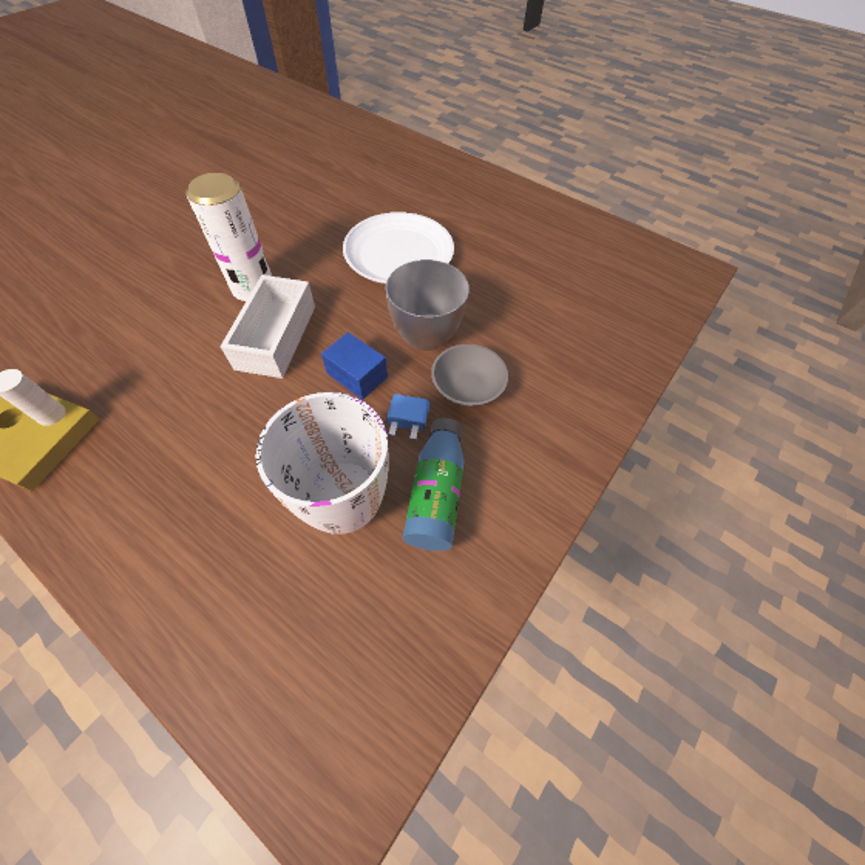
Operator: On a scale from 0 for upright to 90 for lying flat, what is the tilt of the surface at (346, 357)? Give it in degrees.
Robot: 89
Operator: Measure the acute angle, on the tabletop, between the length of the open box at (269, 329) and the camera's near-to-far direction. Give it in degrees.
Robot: 8
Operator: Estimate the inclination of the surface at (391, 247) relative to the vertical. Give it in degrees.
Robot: 90
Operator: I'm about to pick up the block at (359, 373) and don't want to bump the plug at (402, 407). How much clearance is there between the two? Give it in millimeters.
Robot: 28
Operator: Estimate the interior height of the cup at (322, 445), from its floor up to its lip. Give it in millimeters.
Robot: 99
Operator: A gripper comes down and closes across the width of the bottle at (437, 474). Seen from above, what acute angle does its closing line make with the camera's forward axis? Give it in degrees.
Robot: 81
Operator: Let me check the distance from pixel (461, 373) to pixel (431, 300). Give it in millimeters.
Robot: 105
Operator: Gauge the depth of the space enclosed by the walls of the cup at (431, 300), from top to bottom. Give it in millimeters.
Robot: 66
